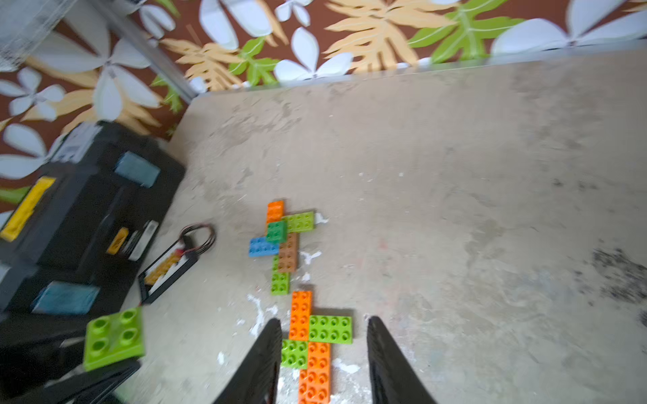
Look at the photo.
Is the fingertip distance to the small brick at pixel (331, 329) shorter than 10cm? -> No
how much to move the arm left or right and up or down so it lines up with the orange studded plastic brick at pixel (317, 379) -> 0.7cm to the left and 25.1cm down
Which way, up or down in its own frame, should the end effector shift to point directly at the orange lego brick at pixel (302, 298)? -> Down
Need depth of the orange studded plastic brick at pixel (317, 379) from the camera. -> About 30.7cm
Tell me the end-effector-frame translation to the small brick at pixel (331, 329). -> 1.1cm to the right, 21.0cm down and 15.2cm forward
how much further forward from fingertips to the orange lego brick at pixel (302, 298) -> About 19.2cm
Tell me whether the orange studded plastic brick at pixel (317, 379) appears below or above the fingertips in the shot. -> Below
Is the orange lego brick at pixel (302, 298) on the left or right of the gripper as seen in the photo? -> Left
